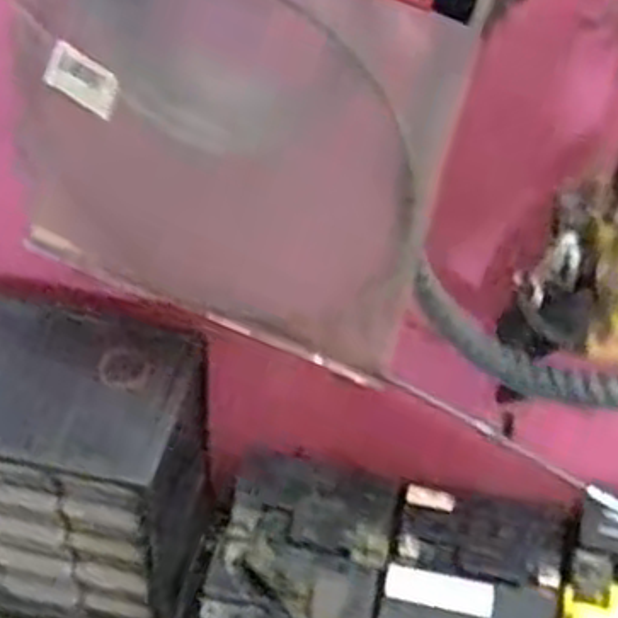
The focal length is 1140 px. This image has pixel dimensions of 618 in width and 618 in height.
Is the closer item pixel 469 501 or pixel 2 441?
pixel 2 441

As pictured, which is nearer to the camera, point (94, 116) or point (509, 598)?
point (94, 116)

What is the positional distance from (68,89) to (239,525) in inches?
13.33

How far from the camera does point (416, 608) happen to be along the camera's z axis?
717 mm

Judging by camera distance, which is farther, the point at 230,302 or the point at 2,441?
the point at 2,441

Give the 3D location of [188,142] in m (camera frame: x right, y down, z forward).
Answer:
(-0.059, -0.081, 0.546)

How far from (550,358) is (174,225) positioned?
20.5 cm

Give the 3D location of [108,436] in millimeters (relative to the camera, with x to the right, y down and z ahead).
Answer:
(-120, 76, 674)

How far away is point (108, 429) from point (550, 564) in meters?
0.298

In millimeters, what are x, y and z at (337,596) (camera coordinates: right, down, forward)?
(18, 181, 717)

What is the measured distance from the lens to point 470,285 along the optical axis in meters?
0.673

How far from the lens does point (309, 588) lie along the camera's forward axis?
0.703m

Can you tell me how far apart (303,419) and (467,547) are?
0.165 m

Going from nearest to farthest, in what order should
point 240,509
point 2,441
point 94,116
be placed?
point 94,116 → point 2,441 → point 240,509

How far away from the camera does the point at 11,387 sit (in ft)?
2.263

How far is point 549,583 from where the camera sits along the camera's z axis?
73.3 cm

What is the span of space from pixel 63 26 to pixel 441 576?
424 mm

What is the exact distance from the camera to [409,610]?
717 mm

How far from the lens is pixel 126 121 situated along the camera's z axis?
0.541m

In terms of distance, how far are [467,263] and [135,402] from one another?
216 mm

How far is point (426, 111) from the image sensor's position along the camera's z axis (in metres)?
0.481

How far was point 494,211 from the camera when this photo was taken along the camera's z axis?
0.645 metres

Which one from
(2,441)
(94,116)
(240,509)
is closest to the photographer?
(94,116)
